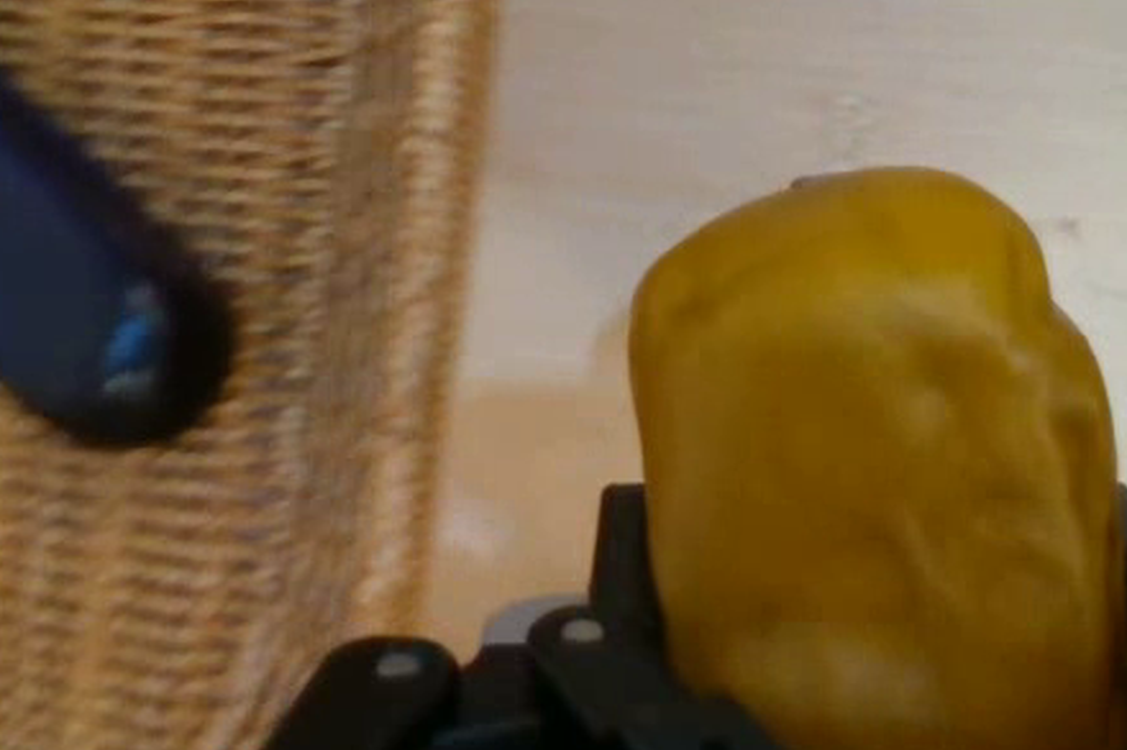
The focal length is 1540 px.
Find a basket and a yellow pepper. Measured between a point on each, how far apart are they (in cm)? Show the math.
Basket: at (93, 654), depth ≈ 31.6 cm
Yellow pepper: at (884, 474), depth ≈ 14.6 cm
Gap across the image ≈ 13.9 cm
Depth gap = 31.6 - 14.6 = 17.0 cm
Distance = sqrt(gap across the image^2 + depth gap^2) = sqrt(13.9^2 + 17.0^2) = 22.0 cm
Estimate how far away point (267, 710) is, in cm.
30.8
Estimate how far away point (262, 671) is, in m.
0.310
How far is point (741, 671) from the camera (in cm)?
14.8
